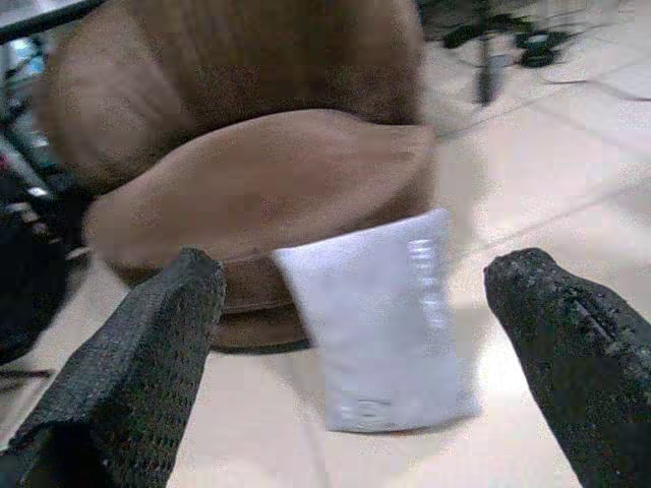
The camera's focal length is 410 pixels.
In this image, the depth of the pillow at <382, 321> is roughly 25.9 inches.
Taking depth into account, the pillow at <382, 321> and the spot at <583, 361> are 23.6 inches apart.
In this image, the depth of the spot at <370, 245> is roughly 26.3 inches.
When the spot at <419, 100> and the spot at <583, 361> are compared by camera distance, the farther is the spot at <419, 100>.
